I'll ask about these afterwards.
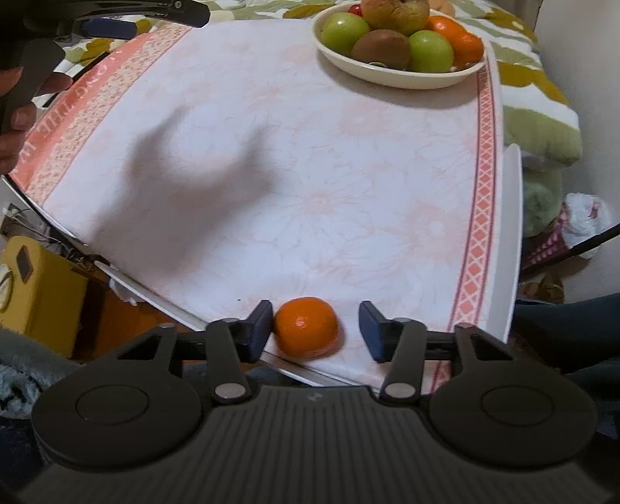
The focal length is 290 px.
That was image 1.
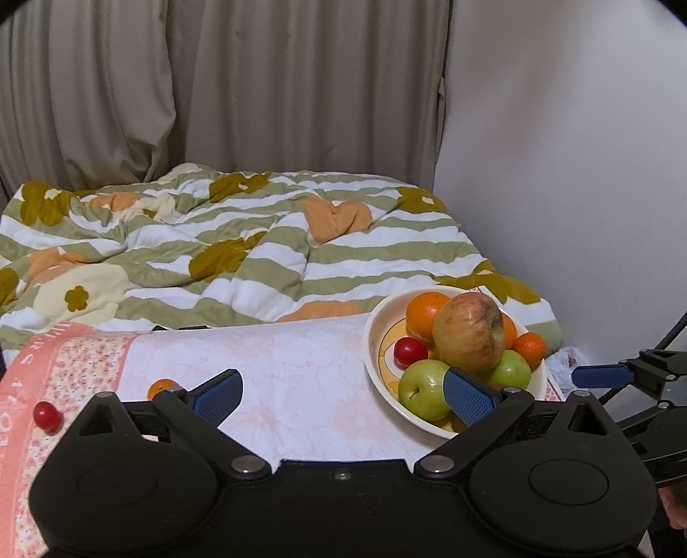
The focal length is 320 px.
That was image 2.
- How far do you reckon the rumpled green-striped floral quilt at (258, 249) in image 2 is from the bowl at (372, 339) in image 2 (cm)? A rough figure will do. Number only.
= 47
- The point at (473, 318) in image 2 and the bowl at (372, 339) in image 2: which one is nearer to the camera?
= point at (473, 318) in image 2
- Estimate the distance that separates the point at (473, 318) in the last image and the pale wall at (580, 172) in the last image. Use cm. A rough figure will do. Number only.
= 69
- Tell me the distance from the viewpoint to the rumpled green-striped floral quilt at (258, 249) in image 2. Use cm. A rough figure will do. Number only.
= 70
